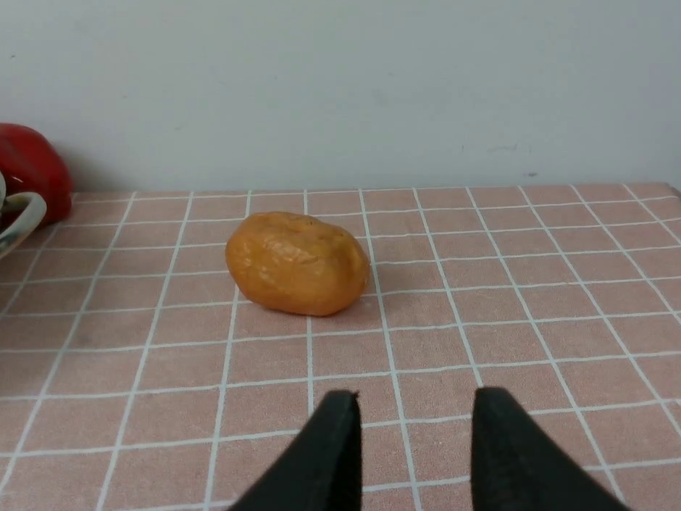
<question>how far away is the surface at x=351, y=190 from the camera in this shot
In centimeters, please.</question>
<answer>58</answer>
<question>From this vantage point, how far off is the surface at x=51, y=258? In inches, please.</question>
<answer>20</answer>
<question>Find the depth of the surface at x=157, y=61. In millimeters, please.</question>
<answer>535</answer>
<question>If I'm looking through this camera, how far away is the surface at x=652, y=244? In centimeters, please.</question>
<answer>49</answer>
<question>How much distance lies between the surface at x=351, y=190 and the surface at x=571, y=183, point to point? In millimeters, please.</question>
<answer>205</answer>
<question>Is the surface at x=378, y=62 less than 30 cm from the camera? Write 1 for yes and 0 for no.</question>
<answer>0</answer>
